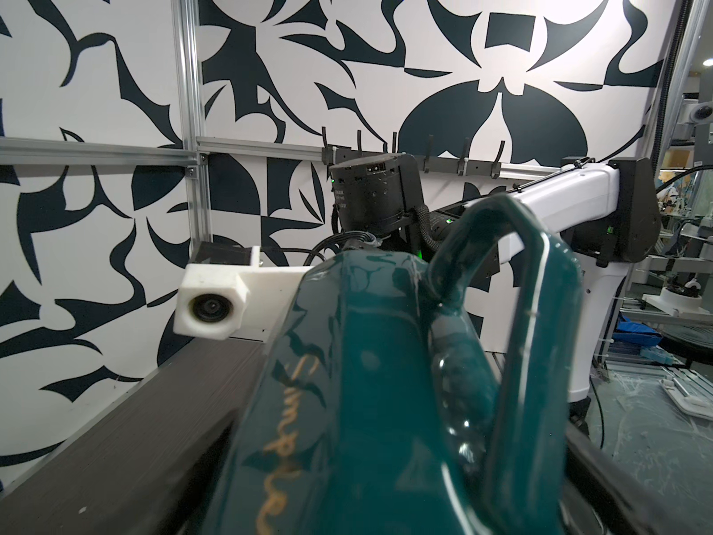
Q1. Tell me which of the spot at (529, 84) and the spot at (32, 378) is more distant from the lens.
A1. The spot at (529, 84)

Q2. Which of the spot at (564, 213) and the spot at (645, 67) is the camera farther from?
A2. The spot at (645, 67)

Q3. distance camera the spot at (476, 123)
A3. About 25 in

